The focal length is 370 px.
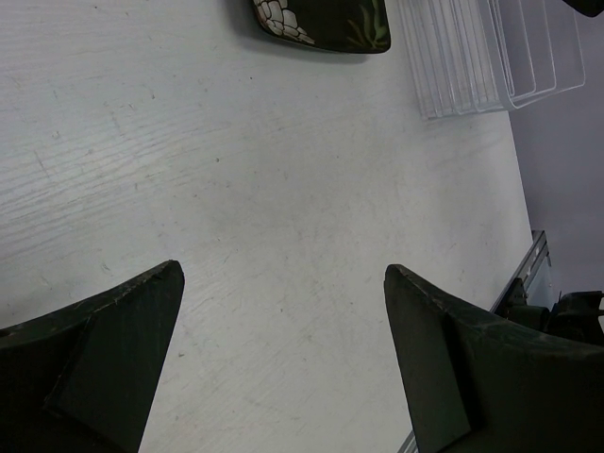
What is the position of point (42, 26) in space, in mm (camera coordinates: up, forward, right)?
(118, 213, -146)

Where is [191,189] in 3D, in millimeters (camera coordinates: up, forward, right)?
(30, 271, -76)

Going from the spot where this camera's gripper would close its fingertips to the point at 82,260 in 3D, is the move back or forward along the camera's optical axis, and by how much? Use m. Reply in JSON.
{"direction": "forward", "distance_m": 0.073}

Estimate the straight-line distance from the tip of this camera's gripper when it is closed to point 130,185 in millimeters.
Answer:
147

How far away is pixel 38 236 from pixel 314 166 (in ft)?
0.762

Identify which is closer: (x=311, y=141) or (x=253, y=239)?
(x=253, y=239)

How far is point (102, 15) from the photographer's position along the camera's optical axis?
23.5 cm

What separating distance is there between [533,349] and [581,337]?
64.4 cm

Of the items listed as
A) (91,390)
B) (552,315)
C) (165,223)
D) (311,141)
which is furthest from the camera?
(552,315)

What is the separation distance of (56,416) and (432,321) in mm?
88

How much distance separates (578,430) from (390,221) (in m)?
0.397

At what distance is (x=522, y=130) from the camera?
75.7 centimetres

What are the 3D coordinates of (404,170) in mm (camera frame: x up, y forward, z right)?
(75, 466, 138)

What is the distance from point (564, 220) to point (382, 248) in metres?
0.606

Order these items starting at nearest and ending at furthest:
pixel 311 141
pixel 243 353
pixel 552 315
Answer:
pixel 243 353
pixel 311 141
pixel 552 315

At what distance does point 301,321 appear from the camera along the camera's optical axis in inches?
13.36

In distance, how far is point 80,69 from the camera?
0.225m

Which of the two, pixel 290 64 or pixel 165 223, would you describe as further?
pixel 290 64

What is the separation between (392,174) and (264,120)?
0.194 m

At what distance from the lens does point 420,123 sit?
49.8 cm

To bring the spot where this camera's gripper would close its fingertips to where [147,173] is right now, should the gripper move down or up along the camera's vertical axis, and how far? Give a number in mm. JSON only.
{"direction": "up", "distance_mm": 55}

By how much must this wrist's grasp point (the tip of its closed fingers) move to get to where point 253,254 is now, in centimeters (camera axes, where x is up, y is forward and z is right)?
(-0.3, 15.7, -2.9)

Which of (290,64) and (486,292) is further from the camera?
(486,292)

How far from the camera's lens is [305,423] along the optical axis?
33.8cm

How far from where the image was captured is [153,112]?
0.836 feet

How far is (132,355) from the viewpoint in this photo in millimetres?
107

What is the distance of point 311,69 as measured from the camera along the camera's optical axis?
361mm
